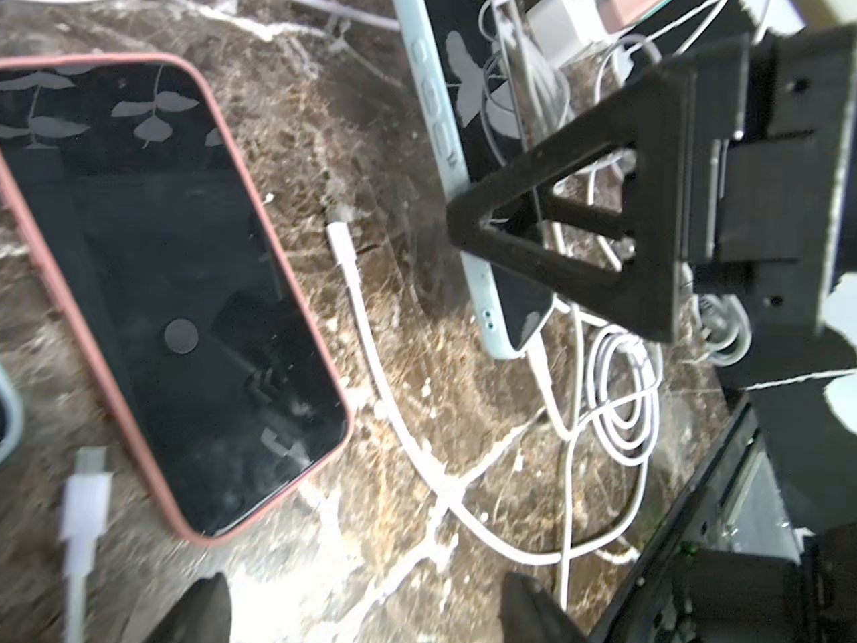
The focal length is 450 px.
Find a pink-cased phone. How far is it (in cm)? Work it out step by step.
Pixel: (150, 285)
Edge pixels: (65, 320), (272, 224)
Size in pixels = √((272 - 65)² + (320 - 224)²) = 228 px
Physical size ≈ 7.5 cm
Distance from the camera = focal length · physical size / size in pixels = 450 · 7.5 / 228 = 14.8 cm
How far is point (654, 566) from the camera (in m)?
0.307
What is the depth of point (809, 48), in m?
0.093
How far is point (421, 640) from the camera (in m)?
0.189
